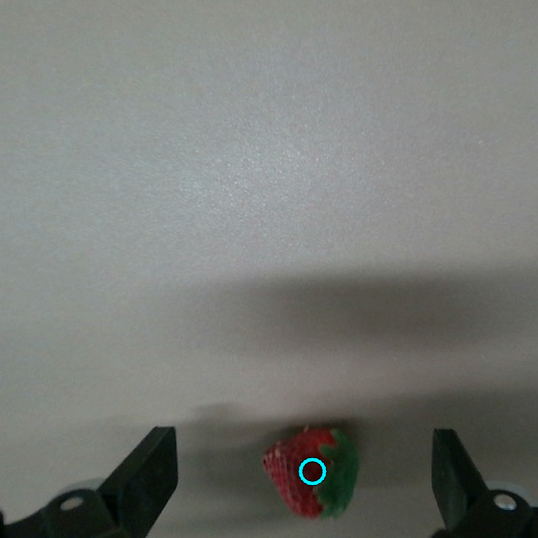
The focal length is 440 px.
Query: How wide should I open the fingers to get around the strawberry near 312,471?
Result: I'd put it at 3.2 centimetres.
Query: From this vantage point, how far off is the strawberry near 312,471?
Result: That's 15.5 centimetres.
